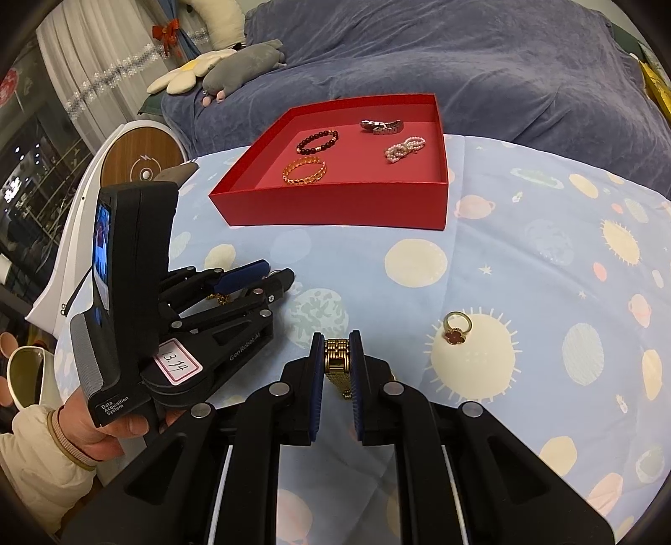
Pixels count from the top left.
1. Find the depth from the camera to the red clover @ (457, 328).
15.8 centimetres
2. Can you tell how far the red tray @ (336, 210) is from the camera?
22.5 centimetres
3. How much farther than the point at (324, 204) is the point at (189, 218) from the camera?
11.3 centimetres
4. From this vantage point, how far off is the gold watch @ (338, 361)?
11.4 centimetres
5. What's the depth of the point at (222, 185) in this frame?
26.5 centimetres
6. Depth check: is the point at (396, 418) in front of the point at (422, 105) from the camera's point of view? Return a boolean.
true
